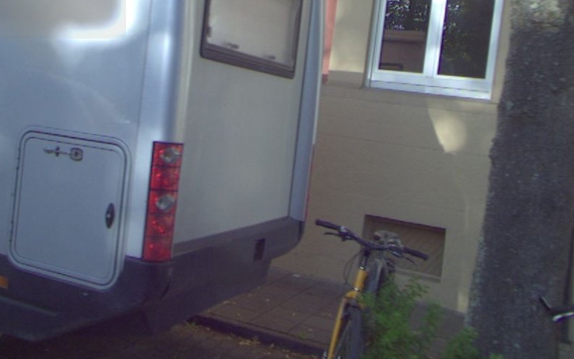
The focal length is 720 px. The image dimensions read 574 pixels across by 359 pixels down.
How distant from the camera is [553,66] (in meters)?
3.70

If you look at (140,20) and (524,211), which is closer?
(140,20)

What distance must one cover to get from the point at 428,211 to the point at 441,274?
59cm

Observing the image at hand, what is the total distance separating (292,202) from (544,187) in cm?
166

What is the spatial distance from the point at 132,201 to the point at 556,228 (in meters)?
2.08

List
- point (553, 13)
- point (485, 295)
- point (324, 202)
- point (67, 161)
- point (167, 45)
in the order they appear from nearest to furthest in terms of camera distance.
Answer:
point (167, 45) < point (67, 161) < point (553, 13) < point (485, 295) < point (324, 202)

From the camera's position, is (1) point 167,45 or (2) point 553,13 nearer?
(1) point 167,45

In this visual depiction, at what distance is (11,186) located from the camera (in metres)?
3.37

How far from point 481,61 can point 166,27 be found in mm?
9478

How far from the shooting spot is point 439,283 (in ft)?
22.2

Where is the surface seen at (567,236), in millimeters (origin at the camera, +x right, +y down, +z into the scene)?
(1354, 254, 3788)

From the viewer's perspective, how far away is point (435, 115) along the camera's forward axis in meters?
6.74

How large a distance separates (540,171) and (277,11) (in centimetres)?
168

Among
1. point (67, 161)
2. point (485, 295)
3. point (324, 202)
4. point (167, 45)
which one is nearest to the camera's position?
point (167, 45)

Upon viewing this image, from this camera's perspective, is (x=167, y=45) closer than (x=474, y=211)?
Yes

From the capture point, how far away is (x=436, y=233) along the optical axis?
6955 mm

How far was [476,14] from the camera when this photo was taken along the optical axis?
11.8 metres

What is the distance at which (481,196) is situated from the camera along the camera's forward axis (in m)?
6.63

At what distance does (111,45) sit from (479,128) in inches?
168

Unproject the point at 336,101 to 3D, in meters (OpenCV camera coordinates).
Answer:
(0.46, -0.73, 7.02)

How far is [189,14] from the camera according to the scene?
3.04 metres

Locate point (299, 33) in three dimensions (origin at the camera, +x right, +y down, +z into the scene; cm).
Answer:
(7, -90, 459)

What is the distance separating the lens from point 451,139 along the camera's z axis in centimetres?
669
